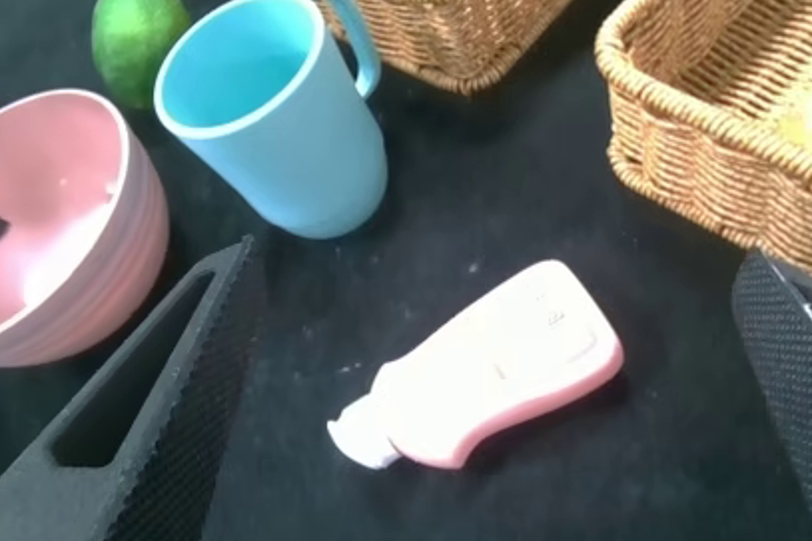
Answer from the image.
Q1. Could you tell me the width of the pink bottle near [527, 350] in mm? Answer in JSON.
A1. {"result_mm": 45}

Q2. Whats the length of the pink bottle near [527, 350]
Report lengths in mm. Answer in JSON.
A2. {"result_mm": 109}

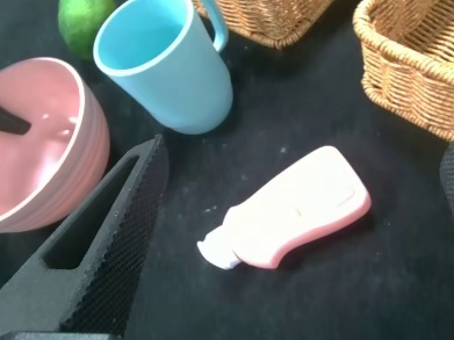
Q3. Could you tell me the width of the pink squeeze bottle near [314, 200] in mm? Answer in JSON.
A3. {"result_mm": 45}

Q4. Whats the length of the pink squeeze bottle near [314, 200]
Report lengths in mm. Answer in JSON.
A4. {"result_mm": 111}

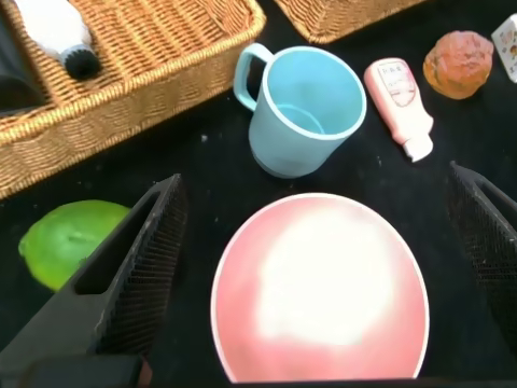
Q5. Could you tell me the width of the blue mug near [308, 108] in mm? Answer in JSON.
A5. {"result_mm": 89}

